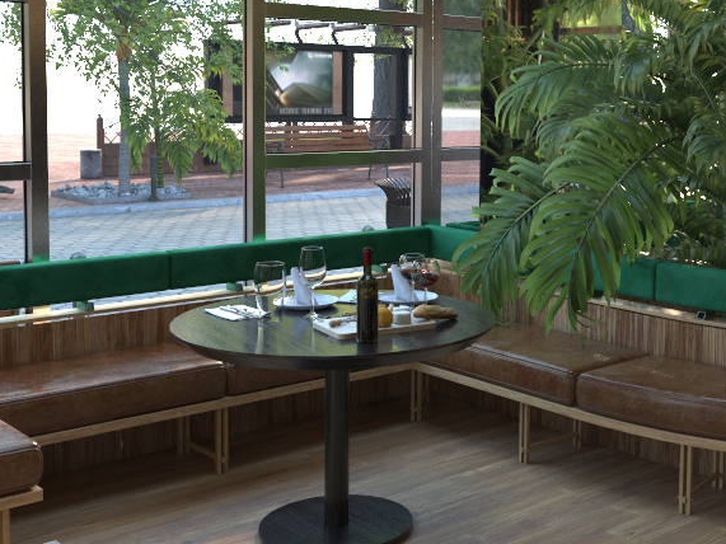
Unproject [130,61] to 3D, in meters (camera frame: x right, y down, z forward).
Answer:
(-0.97, -0.89, 4.97)

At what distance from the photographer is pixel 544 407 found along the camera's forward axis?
4.50 m

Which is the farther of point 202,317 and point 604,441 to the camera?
point 604,441

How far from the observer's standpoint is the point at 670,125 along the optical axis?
16.4ft

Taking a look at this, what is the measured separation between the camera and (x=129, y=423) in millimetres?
4459

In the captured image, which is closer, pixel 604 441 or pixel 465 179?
pixel 604 441

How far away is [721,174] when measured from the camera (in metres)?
4.92

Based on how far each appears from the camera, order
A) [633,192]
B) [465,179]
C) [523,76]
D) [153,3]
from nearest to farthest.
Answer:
[633,192] → [153,3] → [523,76] → [465,179]

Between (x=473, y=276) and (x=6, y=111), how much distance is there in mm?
2053

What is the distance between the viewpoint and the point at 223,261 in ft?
16.8

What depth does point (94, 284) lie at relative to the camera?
4.82 metres

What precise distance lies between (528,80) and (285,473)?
2088 millimetres

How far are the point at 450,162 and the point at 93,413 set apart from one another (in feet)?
7.33

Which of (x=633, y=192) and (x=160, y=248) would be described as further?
(x=160, y=248)

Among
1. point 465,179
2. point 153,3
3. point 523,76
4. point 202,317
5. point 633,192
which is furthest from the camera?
point 465,179

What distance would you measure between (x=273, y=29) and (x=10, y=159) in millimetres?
1294

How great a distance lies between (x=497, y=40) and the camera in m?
5.54

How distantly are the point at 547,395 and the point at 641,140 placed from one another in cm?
123

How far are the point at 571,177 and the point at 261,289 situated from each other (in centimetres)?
146

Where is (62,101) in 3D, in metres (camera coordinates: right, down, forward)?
(-1.20, -0.70, 4.84)

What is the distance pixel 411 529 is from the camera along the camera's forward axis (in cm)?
412

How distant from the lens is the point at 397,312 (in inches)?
151

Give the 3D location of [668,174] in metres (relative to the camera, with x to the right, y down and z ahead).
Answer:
(1.31, -0.41, 4.77)
